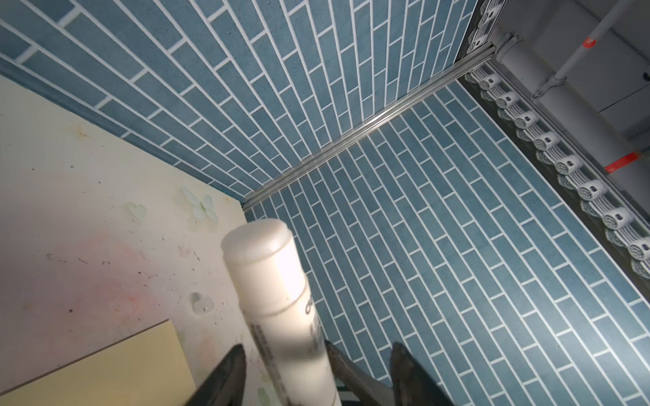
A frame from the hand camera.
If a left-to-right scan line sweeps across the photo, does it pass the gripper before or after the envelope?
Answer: after
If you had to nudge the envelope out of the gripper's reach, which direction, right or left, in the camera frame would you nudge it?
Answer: left
